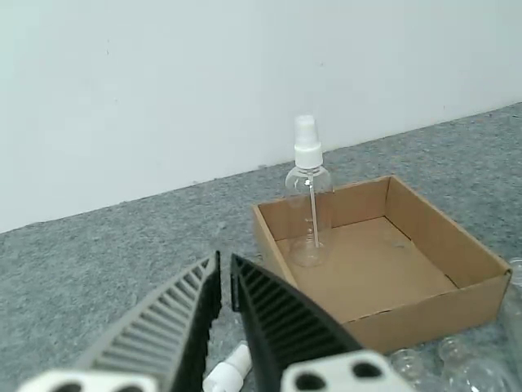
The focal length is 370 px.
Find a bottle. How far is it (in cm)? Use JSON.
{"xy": [308, 184], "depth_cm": 32.0}
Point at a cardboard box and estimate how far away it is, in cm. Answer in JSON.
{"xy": [404, 278], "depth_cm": 34.0}
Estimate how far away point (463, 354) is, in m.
0.273
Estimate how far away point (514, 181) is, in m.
0.464
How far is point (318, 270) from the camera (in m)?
0.358
